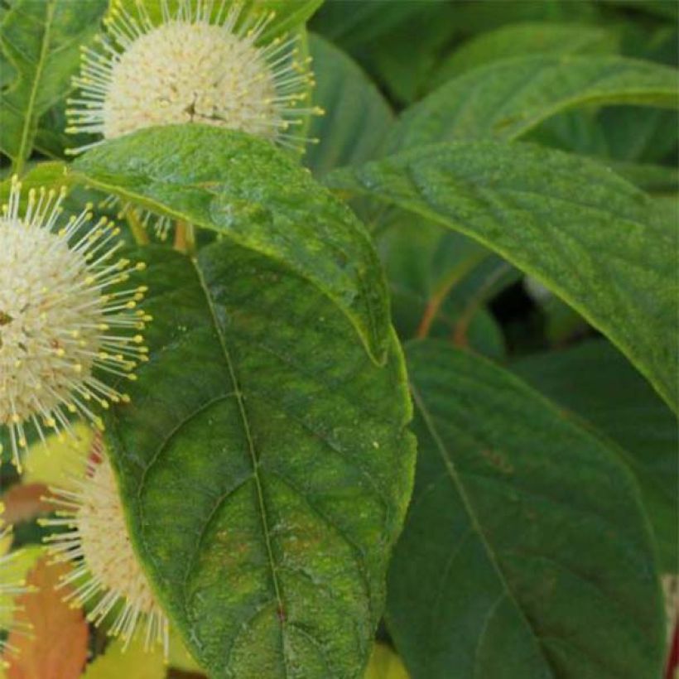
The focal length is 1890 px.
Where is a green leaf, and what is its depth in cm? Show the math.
Pixel: (252, 209)
Endpoints: (115, 139), (386, 291)
Apparent span = sqrt((386 - 115)^2 + (291 - 139)^2) = 311 px
True span: about 3.9 cm
Depth = focal length * true span / apparent span = 1890 * 3.9 / 311 = 23.7 cm
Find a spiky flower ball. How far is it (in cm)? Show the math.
Pixel: (103, 556)
Endpoints: (75, 479), (146, 647)
Apparent span = sqrt((146 - 75)^2 + (647 - 479)^2) = 182 px
True span: about 2.7 cm
Depth = focal length * true span / apparent span = 1890 * 2.7 / 182 = 28.0 cm
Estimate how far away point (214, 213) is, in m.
0.234
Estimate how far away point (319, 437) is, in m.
0.261
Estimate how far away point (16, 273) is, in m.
0.253
